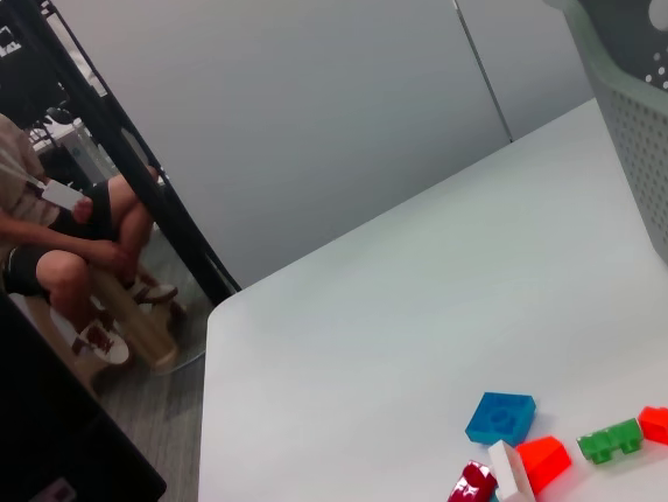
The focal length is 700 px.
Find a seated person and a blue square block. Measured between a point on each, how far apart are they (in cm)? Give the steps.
Seated person: at (69, 235), depth ≈ 211.4 cm
Blue square block: at (503, 418), depth ≈ 40.0 cm
Difference across the image ≈ 99.4 cm
Depth difference = 211.4 - 40.0 = 171.4 cm
Straight-line distance = sqrt(difference across the image^2 + depth difference^2) = sqrt(99.4^2 + 171.4^2) = 198.1 cm
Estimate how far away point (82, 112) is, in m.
1.01
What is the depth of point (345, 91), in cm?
78.6
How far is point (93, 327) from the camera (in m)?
2.18
